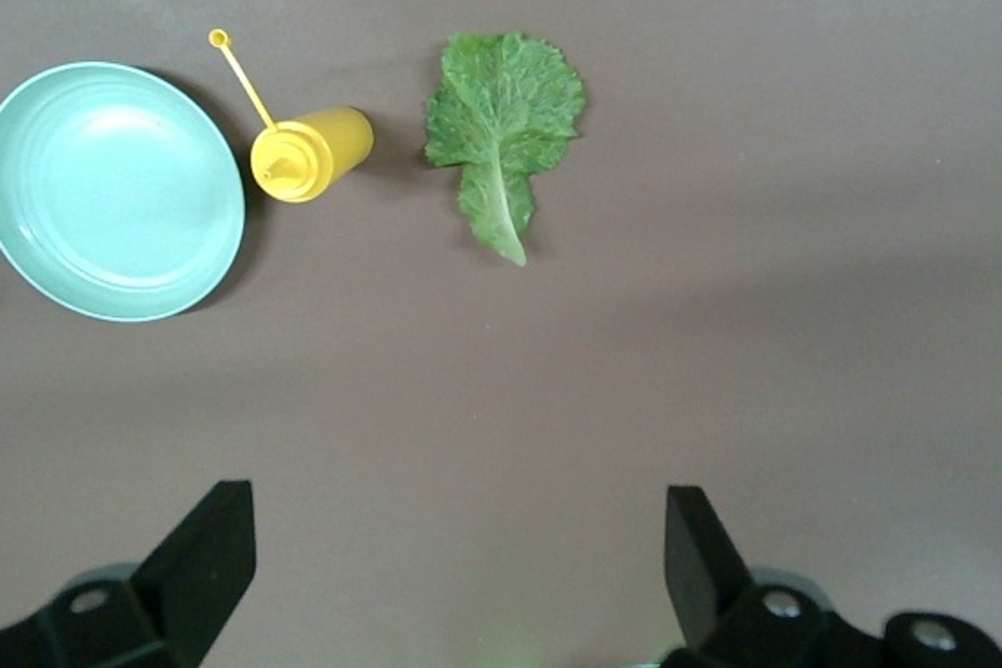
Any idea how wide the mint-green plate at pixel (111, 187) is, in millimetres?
Just about 198 millimetres.
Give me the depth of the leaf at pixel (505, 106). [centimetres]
The depth is 52.1 centimetres.
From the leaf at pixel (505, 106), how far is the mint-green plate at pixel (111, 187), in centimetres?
The distance is about 31.4 centimetres.
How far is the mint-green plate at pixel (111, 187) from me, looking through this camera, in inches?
I'd say 21.4 inches.
